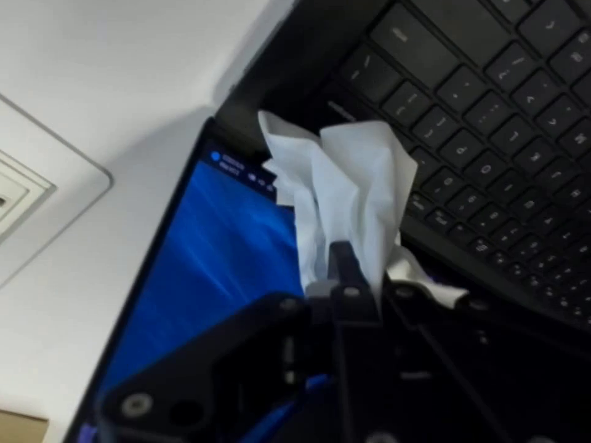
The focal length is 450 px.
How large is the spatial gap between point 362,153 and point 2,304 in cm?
22.6

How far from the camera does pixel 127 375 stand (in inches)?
6.47

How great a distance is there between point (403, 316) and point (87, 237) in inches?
7.09

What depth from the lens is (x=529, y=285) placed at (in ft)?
0.920

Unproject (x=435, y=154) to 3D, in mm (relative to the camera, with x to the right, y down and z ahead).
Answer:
(65, -31, 214)

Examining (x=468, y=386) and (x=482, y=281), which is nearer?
(x=468, y=386)

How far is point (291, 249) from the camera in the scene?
8.16 inches

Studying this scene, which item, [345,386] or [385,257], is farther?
[385,257]

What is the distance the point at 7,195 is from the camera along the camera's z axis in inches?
8.22

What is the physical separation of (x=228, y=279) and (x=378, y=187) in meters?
0.075

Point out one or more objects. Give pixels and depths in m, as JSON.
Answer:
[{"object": "keyboard", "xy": [518, 147], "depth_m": 0.215}]

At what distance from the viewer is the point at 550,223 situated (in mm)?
249

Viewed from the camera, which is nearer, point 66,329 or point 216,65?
point 216,65

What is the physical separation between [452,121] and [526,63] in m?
0.035

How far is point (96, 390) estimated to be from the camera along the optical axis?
0.522 feet

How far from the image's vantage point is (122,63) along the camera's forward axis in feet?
0.590

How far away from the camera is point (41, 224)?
22.3cm

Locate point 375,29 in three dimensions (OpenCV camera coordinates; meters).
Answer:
(0.031, -0.074, 0.176)
